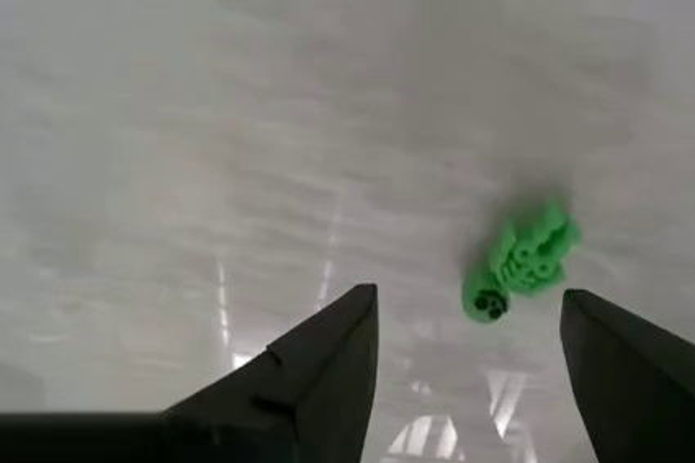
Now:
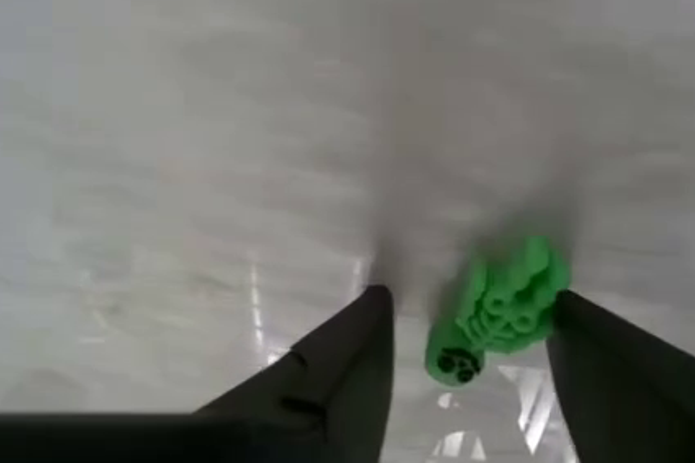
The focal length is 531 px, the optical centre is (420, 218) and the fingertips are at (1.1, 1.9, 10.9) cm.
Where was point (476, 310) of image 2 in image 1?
[507, 258]
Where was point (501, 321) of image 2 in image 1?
[526, 268]
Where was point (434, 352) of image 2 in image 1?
[470, 294]
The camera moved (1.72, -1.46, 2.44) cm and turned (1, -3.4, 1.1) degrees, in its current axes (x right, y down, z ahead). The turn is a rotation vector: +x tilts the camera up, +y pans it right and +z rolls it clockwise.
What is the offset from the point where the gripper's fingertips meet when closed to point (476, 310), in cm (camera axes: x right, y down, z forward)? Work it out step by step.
Match in image 1: (507, 258)
Lens distortion: small
Corrected for the turn = (507, 258) rotated by (-1, 3.4, -1.1) degrees = (541, 266)
Disparity in x = 541 - 476 = 65 px
Pixels from centre = 541 - 420 = 121 px
Depth = (focal length * move right - pixels from centre * move ahead) / disparity = (531 * 1.72 - 121 * 2.44) / 65 = (913.32 - 295.24) / 65 = 618.08 / 65 = 9.5 cm
Right of the camera = (x - centre x) * depth / focal length = (476 - 420) * 9.5 / 531 = 1.0 cm
Down from the camera = (y - centre y) * depth / focal length = (310 - 218) * 9.5 / 531 = 1.6 cm
From the fingertips = (right, down, depth) - fingertips = (1.0, 1.6, 9.5) - (1.1, 1.9, 10.9) = (-0.1, -0.3, -1.4) cm
Between the fingers? yes
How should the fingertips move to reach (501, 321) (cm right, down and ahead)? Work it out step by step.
Match in image 1: (526, 268)
Lens distortion: small
Corrected for the turn = (526, 268) rotated by (-1, 3.4, -1.1) degrees = (560, 276)
Disparity in x = 560 - 501 = 59 px
Pixels from centre = 560 - 420 = 140 px
Depth = (focal length * move right - pixels from centre * move ahead) / disparity = (531 * 1.72 - 140 * 2.44) / 59 = (913.32 - 341.6) / 59 = 571.72 / 59 = 9.7 cm
Right of the camera = (x - centre x) * depth / focal length = (501 - 420) * 9.7 / 531 = 1.5 cm
Down from the camera = (y - centre y) * depth / focal length = (321 - 218) * 9.7 / 531 = 1.9 cm
From the fingertips = (right, down, depth) - fingertips = (1.5, 1.9, 9.7) - (1.1, 1.9, 10.9) = (0.4, 0.0, -1.2) cm
Between the fingers? yes
